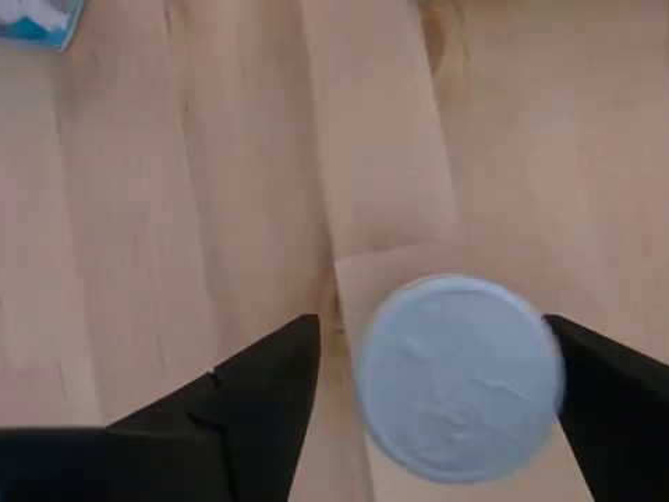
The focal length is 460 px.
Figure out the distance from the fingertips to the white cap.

approx 2.8 cm

